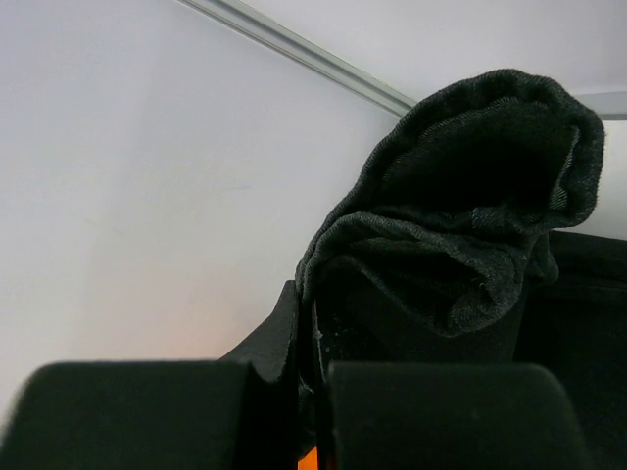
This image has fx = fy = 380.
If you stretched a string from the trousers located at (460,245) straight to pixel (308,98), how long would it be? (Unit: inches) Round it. About 22 in, straight-line.
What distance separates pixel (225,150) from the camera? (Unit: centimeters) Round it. Looks like 60 cm.
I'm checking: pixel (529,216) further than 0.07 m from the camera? yep
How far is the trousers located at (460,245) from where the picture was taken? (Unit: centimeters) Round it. 11 cm or so.
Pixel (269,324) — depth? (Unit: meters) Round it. Around 0.10 m.
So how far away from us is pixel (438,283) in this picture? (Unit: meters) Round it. The depth is 0.12 m.
